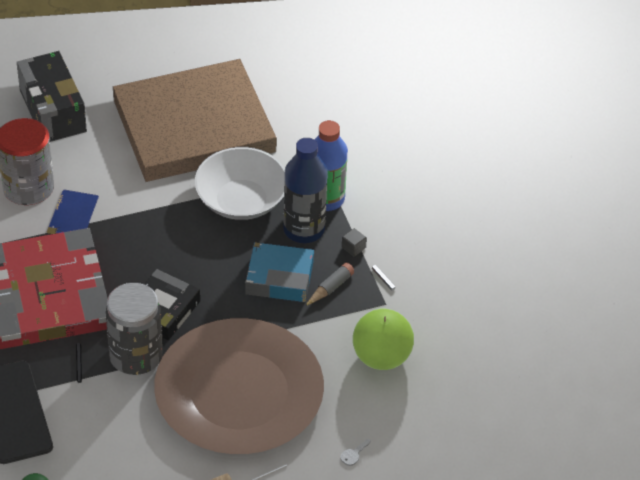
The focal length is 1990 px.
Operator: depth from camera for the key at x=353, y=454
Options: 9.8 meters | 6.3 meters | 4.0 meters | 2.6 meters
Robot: 2.6 meters
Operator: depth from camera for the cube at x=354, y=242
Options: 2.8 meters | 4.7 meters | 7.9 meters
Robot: 2.8 meters
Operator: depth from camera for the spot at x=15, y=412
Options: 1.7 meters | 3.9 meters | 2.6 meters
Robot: 2.6 meters
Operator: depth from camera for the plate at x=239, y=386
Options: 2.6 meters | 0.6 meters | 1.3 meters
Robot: 2.6 meters
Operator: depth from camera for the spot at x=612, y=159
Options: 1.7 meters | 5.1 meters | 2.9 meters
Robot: 2.9 meters
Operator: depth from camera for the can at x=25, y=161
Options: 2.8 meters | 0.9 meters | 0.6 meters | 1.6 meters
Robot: 2.8 meters
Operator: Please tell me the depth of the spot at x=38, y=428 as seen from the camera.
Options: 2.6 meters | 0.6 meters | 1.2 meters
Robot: 2.6 meters
